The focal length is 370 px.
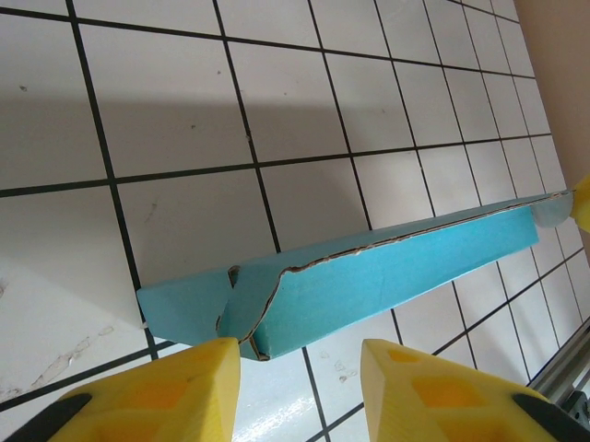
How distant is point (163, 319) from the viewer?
186 millimetres

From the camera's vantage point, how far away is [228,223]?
0.817ft

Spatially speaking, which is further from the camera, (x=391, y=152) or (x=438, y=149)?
(x=438, y=149)

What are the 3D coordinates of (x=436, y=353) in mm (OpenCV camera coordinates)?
(137, 124, 346)

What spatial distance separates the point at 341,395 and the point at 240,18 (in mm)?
303

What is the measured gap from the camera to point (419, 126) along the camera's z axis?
1.304 ft

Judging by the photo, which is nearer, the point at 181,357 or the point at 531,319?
the point at 181,357

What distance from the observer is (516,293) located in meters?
0.45

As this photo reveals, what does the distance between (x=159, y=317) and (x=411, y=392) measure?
157 mm

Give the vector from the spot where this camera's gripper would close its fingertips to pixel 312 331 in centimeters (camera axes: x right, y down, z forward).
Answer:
(0.5, 0.1, 2.2)

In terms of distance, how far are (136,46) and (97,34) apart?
0.075 ft

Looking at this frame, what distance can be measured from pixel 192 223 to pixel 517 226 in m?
0.19

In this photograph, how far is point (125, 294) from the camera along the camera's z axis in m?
0.21

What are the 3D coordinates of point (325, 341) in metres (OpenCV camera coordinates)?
(0.025, 0.090, 0.277)

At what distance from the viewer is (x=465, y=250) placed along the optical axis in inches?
6.41

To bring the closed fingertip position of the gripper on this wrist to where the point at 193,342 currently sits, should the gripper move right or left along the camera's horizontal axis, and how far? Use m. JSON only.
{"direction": "left", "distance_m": 0.046}

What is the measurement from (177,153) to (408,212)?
229 millimetres

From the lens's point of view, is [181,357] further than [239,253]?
No

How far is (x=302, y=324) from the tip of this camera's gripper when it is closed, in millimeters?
20

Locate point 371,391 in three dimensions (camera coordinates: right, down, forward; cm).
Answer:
(1.7, 3.8, 8.1)

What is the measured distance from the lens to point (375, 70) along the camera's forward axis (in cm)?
37.1

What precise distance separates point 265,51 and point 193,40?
6.1cm

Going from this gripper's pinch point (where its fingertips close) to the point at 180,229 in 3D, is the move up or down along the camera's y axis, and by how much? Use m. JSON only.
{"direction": "up", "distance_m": 0.030}

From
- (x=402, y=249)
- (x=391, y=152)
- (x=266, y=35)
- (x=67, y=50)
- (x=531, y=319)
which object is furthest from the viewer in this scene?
(x=531, y=319)

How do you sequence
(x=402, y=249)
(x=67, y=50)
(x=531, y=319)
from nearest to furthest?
(x=402, y=249), (x=67, y=50), (x=531, y=319)

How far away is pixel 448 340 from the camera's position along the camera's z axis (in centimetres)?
36.1

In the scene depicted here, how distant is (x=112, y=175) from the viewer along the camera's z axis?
8.37 inches
